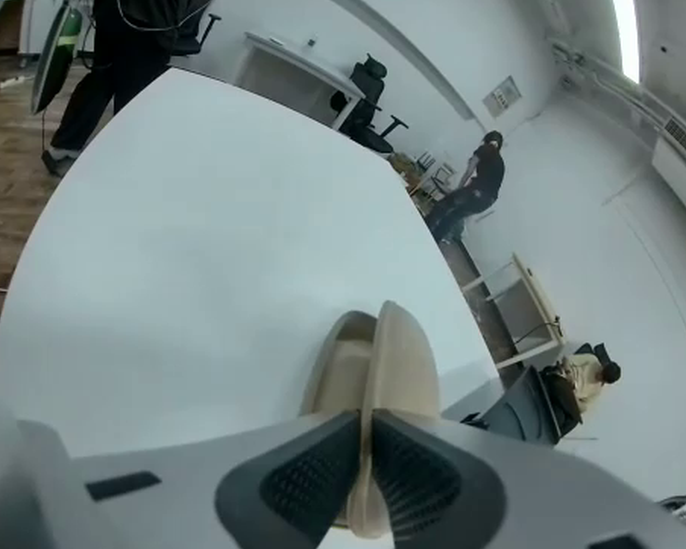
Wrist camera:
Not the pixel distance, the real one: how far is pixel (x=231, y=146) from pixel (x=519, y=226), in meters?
3.57

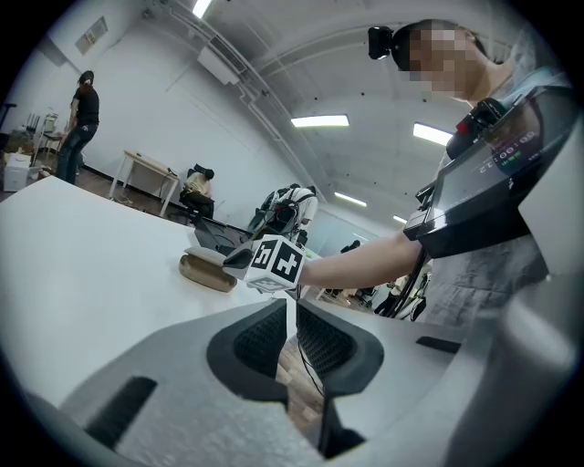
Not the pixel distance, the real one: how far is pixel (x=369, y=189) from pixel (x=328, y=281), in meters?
5.29

